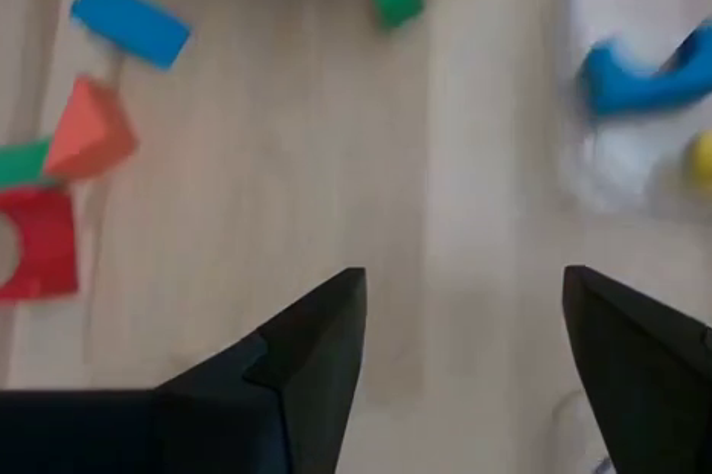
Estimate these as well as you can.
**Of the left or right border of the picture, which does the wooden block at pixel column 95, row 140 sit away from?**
right

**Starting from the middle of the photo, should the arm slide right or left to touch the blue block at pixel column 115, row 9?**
left

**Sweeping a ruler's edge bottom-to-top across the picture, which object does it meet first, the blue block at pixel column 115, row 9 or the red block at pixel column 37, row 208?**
the red block

